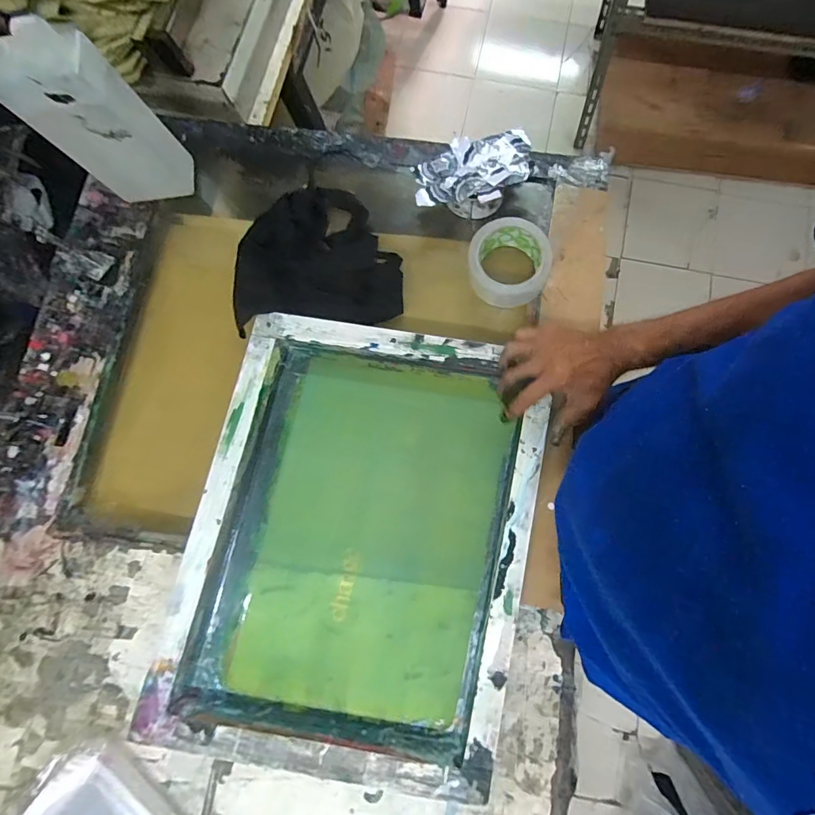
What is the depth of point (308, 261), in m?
0.559
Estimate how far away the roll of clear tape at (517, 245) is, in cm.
56.7
